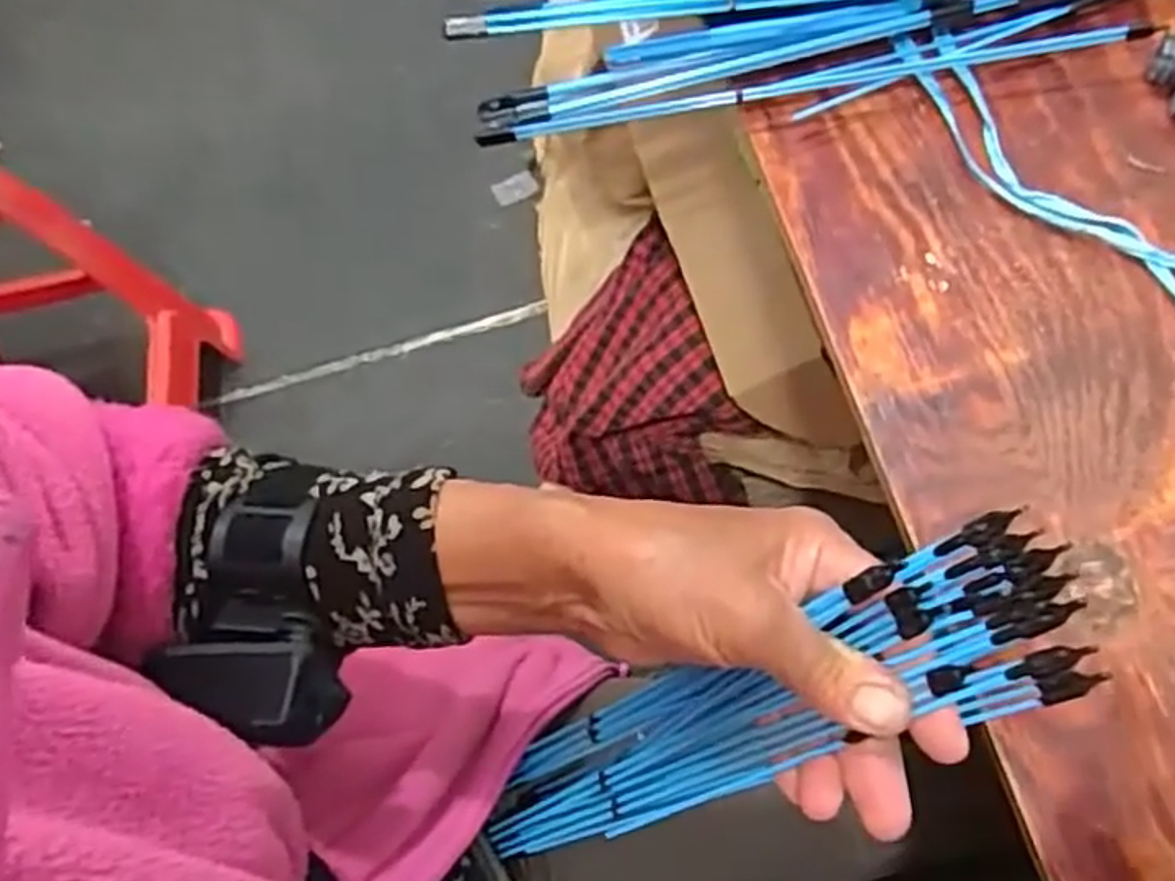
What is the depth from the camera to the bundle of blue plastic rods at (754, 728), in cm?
38.9
